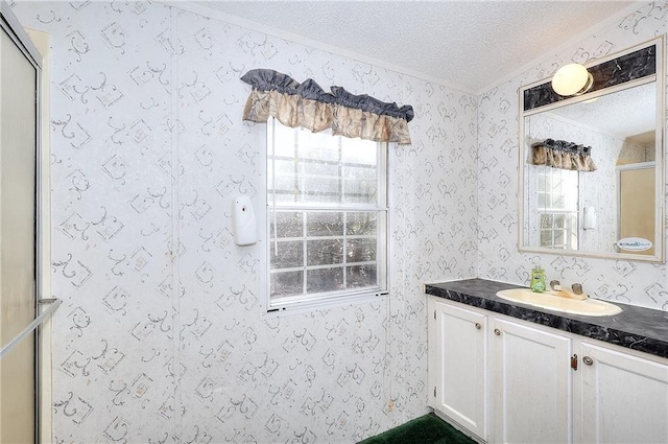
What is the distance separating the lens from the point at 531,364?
5.59ft

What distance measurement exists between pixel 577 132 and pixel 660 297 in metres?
1.05

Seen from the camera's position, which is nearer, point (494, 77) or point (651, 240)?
point (651, 240)

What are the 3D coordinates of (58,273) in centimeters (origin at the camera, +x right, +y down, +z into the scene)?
(-117, 22, 135)

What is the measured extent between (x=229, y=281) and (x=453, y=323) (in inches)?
58.9

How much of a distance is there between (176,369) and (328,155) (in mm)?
1448

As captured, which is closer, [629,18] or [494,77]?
[629,18]

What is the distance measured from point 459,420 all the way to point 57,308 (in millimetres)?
2350

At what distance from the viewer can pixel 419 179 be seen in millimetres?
2318

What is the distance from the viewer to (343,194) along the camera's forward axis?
2.09m

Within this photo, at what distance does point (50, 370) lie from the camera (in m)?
1.32

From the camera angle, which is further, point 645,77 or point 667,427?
point 645,77

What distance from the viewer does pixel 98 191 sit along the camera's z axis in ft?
4.62

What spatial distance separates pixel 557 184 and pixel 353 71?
157 centimetres

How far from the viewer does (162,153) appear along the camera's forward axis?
153 centimetres

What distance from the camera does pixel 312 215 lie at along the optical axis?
6.52 ft

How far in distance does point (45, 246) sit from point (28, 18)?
3.08 ft

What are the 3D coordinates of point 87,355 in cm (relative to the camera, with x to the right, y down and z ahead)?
(-108, 59, 139)

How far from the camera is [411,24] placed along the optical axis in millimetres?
1799

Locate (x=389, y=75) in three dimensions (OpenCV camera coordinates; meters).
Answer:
(0.39, -1.01, 2.19)

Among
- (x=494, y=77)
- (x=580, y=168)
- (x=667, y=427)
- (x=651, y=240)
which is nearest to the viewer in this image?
(x=667, y=427)

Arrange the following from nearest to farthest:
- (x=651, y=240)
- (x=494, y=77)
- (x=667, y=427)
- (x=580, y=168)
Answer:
(x=667, y=427)
(x=651, y=240)
(x=580, y=168)
(x=494, y=77)

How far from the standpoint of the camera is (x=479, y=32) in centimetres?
188
